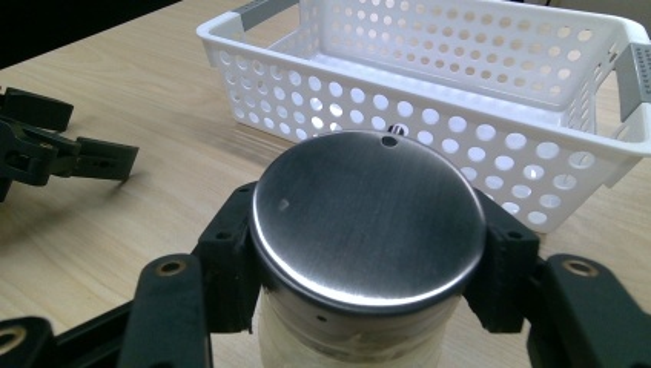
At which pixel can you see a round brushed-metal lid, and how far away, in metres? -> (369, 207), 0.070 m
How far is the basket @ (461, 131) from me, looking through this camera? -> Roughly 0.170 m
